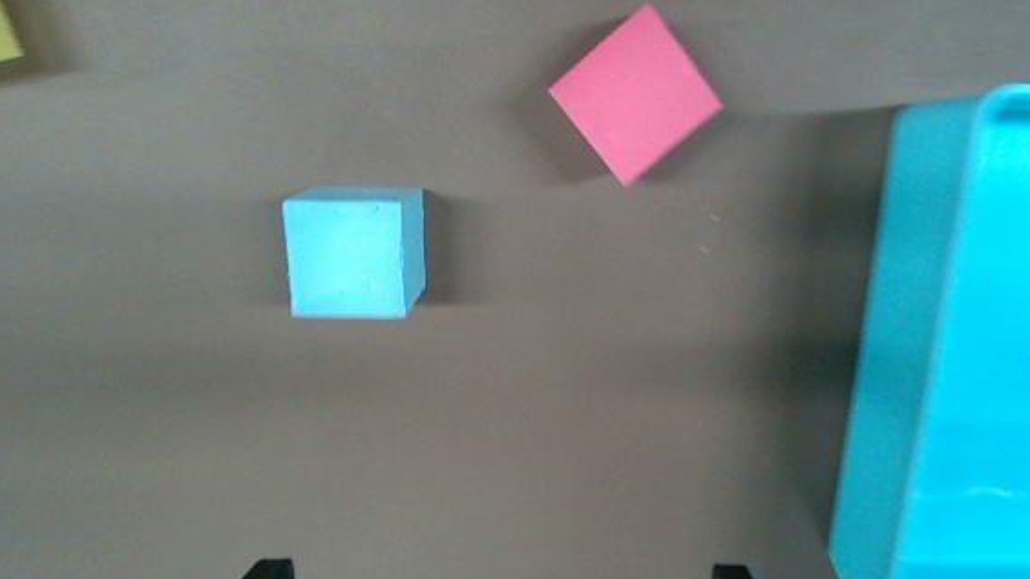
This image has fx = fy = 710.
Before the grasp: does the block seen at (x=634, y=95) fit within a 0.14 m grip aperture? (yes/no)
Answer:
Yes.
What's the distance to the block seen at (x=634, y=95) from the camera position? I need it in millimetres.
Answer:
337 mm.
